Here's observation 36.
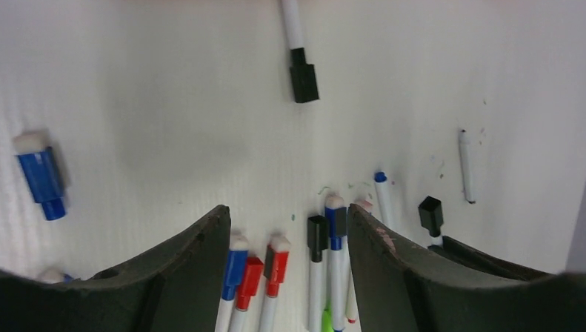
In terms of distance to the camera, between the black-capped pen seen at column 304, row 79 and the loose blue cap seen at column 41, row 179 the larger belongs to the black-capped pen.
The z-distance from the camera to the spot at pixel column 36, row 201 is 0.142 m.
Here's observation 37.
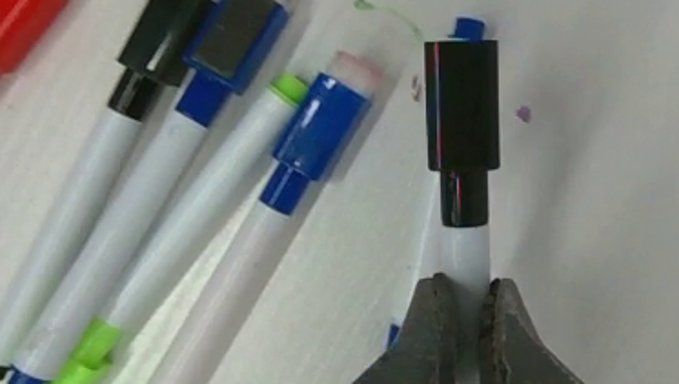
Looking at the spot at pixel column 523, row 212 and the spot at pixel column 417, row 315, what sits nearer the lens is the spot at pixel column 417, row 315.
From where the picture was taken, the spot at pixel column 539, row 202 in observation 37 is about 0.185 m away.
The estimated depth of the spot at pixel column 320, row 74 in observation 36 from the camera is 0.215 m.
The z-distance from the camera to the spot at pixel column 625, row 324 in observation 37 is 0.181 m.
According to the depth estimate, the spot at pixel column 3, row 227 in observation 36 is 0.147 m from the camera.
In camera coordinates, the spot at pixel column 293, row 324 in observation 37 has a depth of 0.195 m.
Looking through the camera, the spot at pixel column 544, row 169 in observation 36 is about 0.418 m away.
